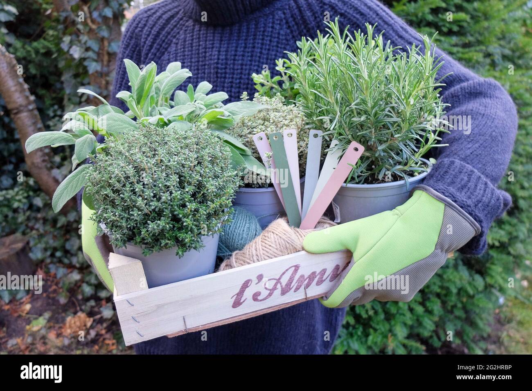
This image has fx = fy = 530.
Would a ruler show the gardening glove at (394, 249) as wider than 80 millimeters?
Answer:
yes
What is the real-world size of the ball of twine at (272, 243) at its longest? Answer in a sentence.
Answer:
The true length of the ball of twine at (272, 243), not its pixel size, is 142 millimeters.
